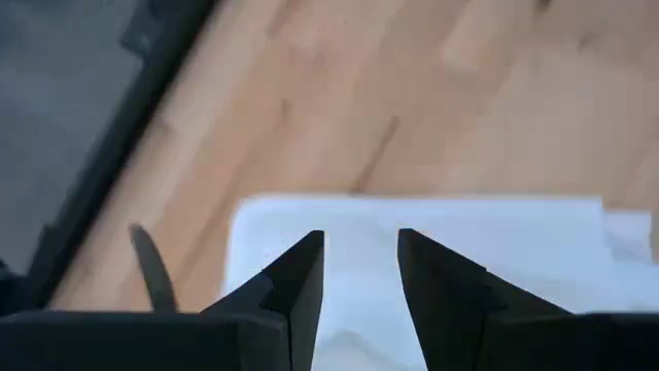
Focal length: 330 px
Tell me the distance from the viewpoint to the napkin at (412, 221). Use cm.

21.3 centimeters

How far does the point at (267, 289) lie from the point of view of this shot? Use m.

0.066 meters

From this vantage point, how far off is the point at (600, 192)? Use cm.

18.7 centimeters

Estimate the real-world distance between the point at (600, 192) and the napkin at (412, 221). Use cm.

10.6 centimeters

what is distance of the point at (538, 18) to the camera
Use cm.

20.6 centimeters

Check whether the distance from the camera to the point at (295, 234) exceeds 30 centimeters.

no

